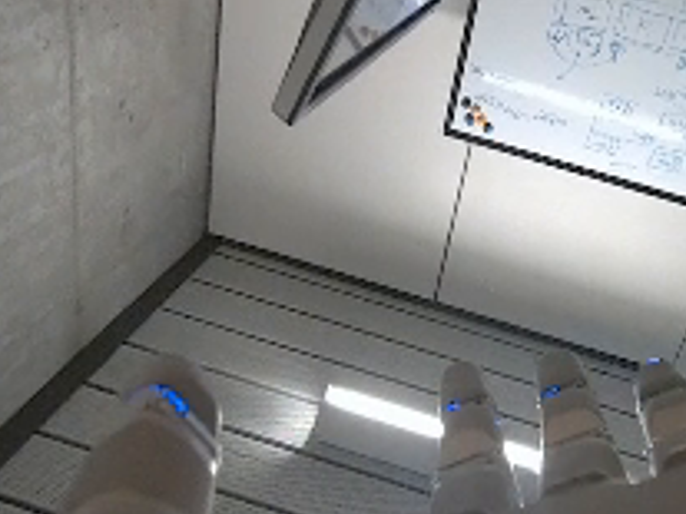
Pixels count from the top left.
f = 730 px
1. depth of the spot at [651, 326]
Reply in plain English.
2.44 metres, roughly.
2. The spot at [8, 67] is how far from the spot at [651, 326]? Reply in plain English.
Just about 2.02 metres.
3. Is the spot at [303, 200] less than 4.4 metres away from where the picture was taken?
yes
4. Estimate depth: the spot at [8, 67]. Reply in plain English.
I'd estimate 1.61 metres.
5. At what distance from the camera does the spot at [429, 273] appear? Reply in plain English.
2.64 metres.
